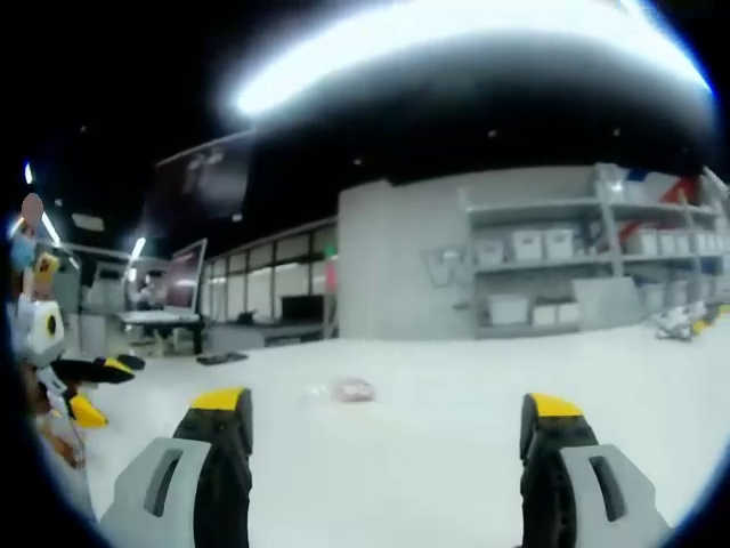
Find the distance between point (241, 306) and the camera. Use feet. Roughly is fine.

15 feet

How do point (333, 291) and point (289, 143) compare, which is closer to the camera?

point (289, 143)

Which is nearer to us in this shot, point (423, 187) or point (551, 222)?

point (551, 222)

